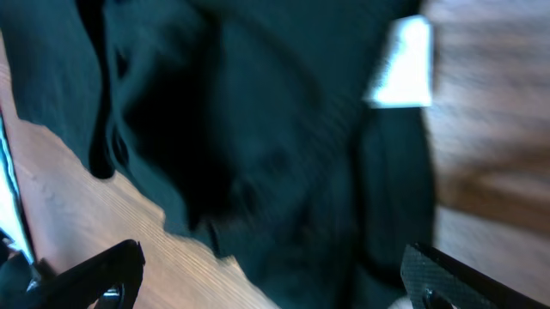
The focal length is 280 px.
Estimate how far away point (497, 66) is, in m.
0.09
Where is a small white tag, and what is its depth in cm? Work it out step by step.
Location: (400, 87)
Opposite edges: (397, 107), (400, 19)
Size in pixels = sqrt((400 - 397)^2 + (107 - 19)^2) = 88 px
Real size ≈ 3.0 cm
Depth = focal length * real size / size in pixels = 280 * 3.0 / 88 = 9.5 cm
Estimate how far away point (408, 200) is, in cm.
11.3
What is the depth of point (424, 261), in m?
0.08
